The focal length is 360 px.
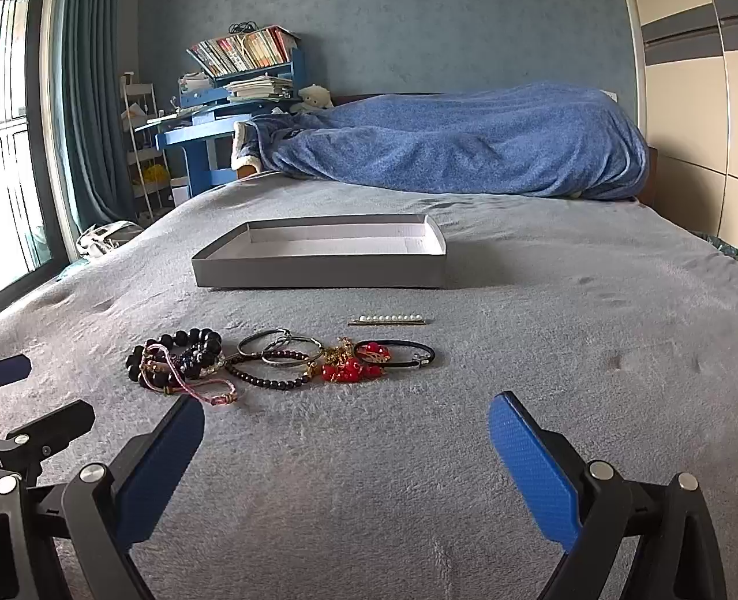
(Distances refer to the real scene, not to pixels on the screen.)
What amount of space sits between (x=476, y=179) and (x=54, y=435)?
1067 mm

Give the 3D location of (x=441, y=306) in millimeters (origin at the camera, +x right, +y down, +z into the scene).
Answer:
(71, 7, 344)

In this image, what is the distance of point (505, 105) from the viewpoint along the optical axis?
1059 millimetres

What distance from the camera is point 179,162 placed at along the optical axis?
6.507 ft

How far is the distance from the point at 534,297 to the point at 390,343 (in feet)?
0.59

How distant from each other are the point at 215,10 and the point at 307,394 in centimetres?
243.8

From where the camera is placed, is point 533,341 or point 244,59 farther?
point 244,59

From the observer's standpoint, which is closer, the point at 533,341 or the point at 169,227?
the point at 533,341

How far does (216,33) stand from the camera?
159.0 centimetres

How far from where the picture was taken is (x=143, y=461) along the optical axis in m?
0.07

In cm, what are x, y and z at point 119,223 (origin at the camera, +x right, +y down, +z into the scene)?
(-136.3, -42.4, 157.1)

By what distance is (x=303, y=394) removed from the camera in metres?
0.23

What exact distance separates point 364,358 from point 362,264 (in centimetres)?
13.2

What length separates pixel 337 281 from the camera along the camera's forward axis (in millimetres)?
382

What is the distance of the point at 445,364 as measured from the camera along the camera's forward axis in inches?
10.30

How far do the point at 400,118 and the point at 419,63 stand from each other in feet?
2.24

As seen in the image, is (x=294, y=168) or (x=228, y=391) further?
(x=294, y=168)

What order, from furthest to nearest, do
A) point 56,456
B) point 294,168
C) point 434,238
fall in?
point 294,168 > point 434,238 > point 56,456

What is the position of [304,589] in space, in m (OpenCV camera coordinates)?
(-0.024, 0.123, 0.111)

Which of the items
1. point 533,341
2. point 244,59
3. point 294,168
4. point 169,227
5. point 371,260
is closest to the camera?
point 533,341

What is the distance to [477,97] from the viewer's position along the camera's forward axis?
116.1 centimetres

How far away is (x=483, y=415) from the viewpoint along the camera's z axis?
0.685 ft

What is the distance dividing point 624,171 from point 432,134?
60.6cm
